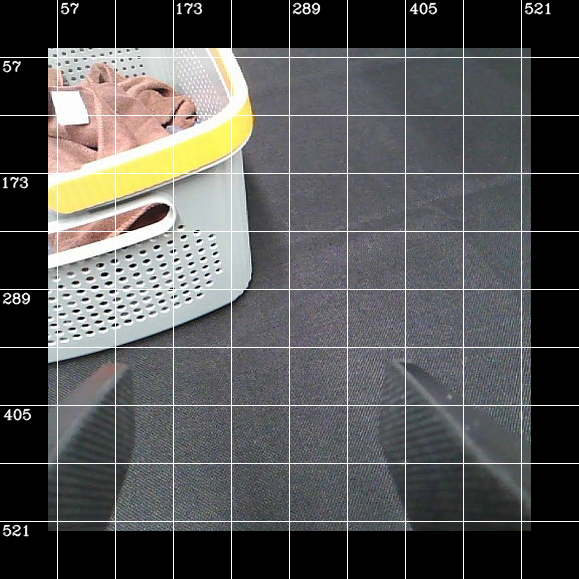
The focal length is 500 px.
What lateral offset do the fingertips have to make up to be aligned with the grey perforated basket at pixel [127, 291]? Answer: Left 9.2cm
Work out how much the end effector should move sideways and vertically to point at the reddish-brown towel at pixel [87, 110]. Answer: Left 15.2cm, up 4.3cm
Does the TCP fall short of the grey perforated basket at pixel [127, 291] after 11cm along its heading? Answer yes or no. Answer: Yes
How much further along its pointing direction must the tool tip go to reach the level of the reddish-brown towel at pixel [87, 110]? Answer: 39.3cm
